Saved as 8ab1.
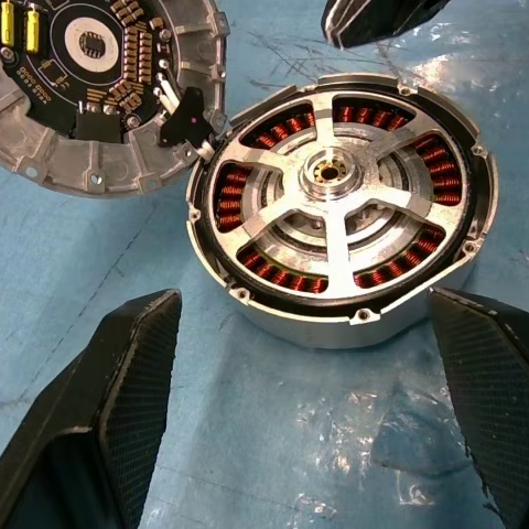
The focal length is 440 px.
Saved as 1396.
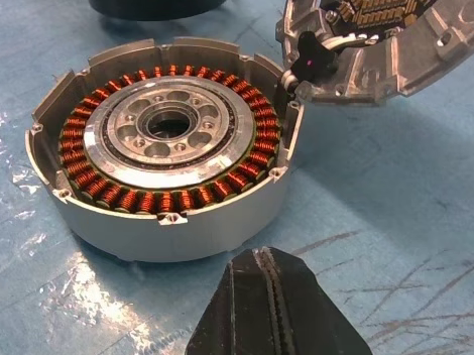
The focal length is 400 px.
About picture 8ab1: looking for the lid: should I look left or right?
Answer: left
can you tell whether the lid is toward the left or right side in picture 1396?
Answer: right
